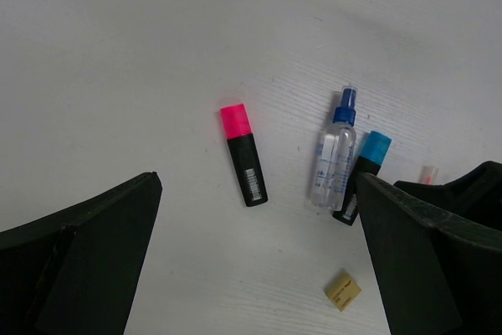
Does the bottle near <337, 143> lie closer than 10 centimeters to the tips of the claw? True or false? false
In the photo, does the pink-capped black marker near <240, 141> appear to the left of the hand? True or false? true
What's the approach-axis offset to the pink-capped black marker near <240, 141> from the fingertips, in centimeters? 12.9 centimeters
